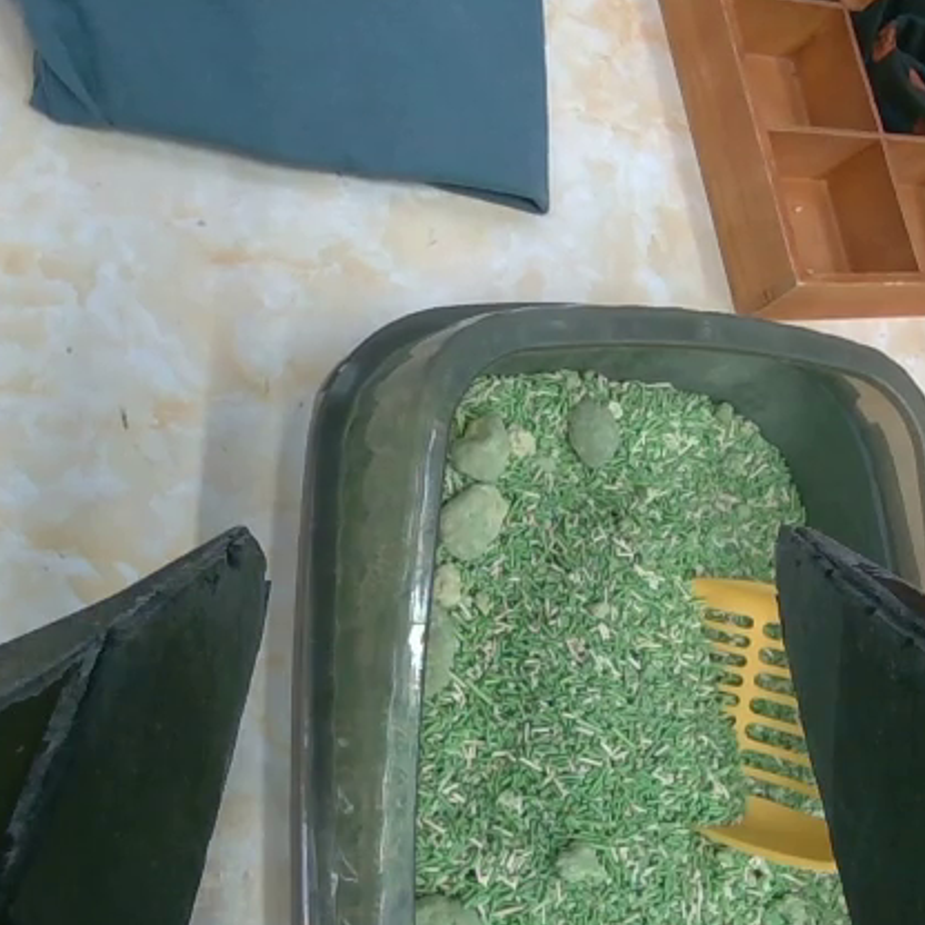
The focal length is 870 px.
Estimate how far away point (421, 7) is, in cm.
41.9
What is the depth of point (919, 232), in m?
0.53
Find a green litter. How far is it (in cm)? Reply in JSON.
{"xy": [581, 750], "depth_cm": 32.9}
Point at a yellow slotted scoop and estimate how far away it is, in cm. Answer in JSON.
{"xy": [779, 832], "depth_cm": 35.2}
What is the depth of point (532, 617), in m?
0.35
